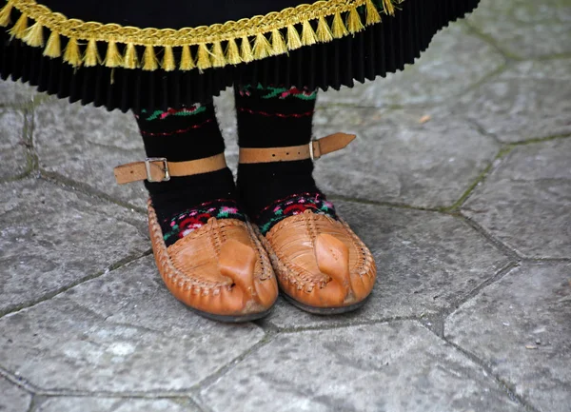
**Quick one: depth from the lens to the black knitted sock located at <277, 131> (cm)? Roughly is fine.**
Depth: 109 cm.

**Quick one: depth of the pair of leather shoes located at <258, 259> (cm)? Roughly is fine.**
Depth: 105 cm.

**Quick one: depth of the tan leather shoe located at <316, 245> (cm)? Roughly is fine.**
Depth: 101 cm.

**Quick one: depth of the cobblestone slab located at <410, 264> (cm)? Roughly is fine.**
Depth: 114 cm.

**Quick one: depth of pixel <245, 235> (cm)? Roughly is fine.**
Depth: 108 cm.

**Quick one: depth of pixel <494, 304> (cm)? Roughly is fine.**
Depth: 107 cm.

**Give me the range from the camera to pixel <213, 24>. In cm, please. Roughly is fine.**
Maybe 94 cm.

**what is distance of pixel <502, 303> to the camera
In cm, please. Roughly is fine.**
Maybe 107 cm.

